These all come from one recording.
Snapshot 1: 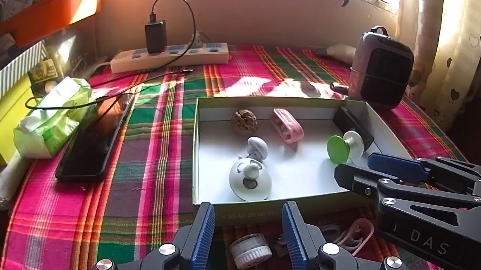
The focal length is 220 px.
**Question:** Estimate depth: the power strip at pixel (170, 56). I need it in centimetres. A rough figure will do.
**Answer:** 38 cm.

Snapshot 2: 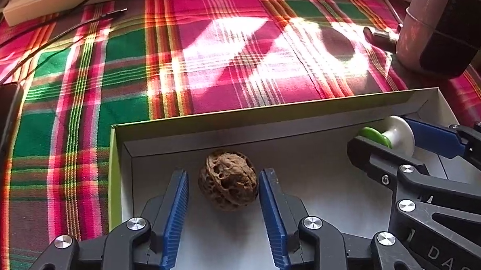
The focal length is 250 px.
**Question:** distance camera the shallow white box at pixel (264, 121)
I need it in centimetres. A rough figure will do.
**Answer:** 13 cm.

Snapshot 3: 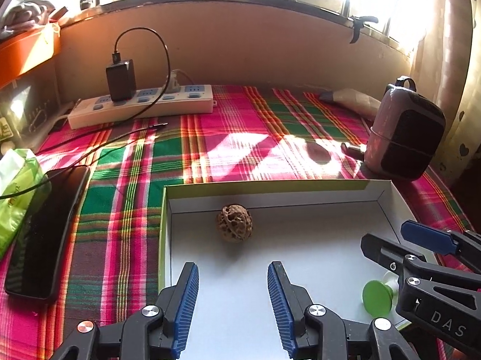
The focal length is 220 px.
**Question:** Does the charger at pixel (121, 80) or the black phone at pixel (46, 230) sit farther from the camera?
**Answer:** The charger.

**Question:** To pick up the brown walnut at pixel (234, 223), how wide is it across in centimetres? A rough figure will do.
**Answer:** 3 cm.

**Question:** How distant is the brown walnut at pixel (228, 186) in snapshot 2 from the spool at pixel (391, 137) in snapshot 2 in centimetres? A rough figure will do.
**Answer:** 10 cm.

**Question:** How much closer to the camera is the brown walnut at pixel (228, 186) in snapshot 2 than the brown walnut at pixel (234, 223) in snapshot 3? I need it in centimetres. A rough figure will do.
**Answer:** 6 cm.

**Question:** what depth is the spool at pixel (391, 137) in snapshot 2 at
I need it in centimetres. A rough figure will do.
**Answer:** 13 cm.

